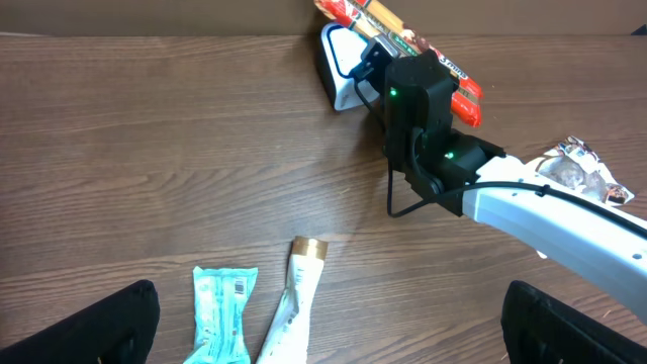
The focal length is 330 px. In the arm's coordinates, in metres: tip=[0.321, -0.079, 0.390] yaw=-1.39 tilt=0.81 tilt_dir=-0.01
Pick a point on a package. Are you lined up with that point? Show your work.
Package: pixel (223, 286)
Where the gripper would land if it went straight down: (268, 297)
Error right in the image: about -0.062 m
Error up in the image: about 0.012 m
Image right, in the arm's axes = (cos(yaw), sin(yaw)) = (cos(-1.39), sin(-1.39)) = (0.180, -0.984)
Image up, in the arm's axes = (-sin(yaw), cos(yaw)) = (0.984, 0.180)
Move = error right * image right + error up * image up = -0.062 * (0.180, -0.984) + 0.012 * (0.984, 0.180) = (0.001, 0.063) m
Target = tip + move = (0.321, -0.079) + (0.001, 0.063) = (0.322, -0.016) m
Distance to move = sqrt(0.001^2 + 0.063^2) = 0.063 m
Lined up (within 0.02 m)? 0.063 >= 0.02, so no
